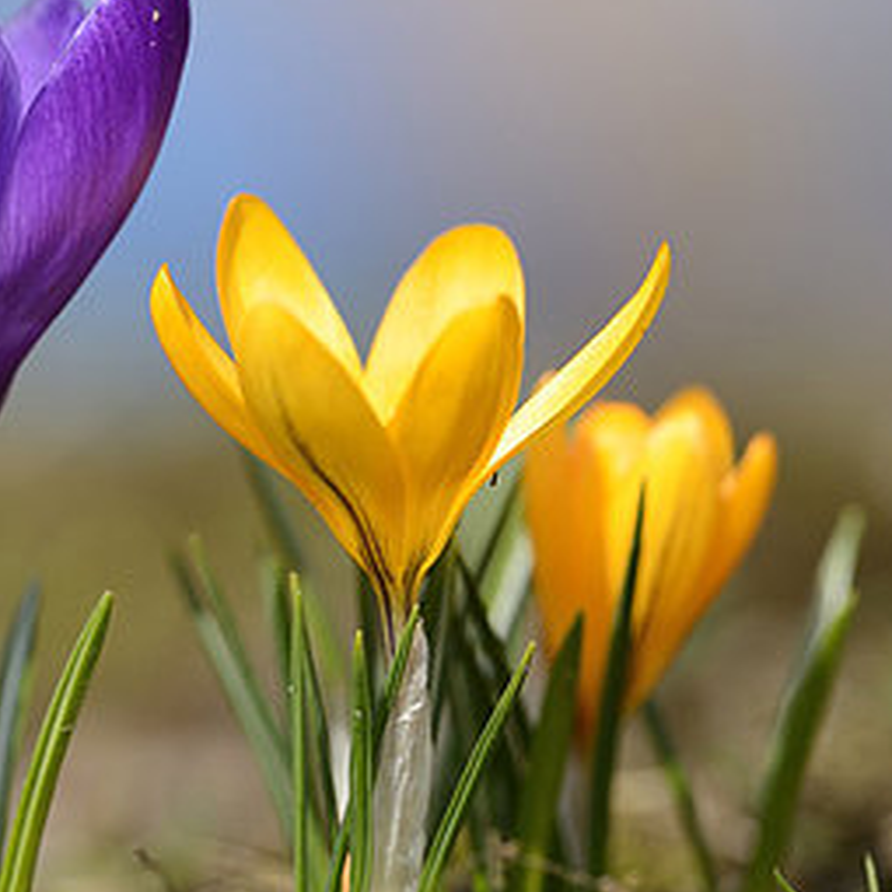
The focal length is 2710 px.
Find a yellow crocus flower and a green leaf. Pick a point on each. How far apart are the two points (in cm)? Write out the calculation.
Yellow crocus flower: pixel (390, 400), depth ≈ 23.9 cm
Green leaf: pixel (33, 823), depth ≈ 24.4 cm
Difference in the image plane ≈ 4.9 cm
Depth difference = 24.4 − 23.9 = 0.5 cm
Total distance = √(difference in the image plane² + depth difference²) = √(4.9² + 0.5²) = 4.9 cm
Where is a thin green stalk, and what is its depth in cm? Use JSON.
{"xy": [299, 816], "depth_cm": 24.7}
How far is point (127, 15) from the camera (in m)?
0.235
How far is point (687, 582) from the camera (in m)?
0.274
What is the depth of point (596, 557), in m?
0.272
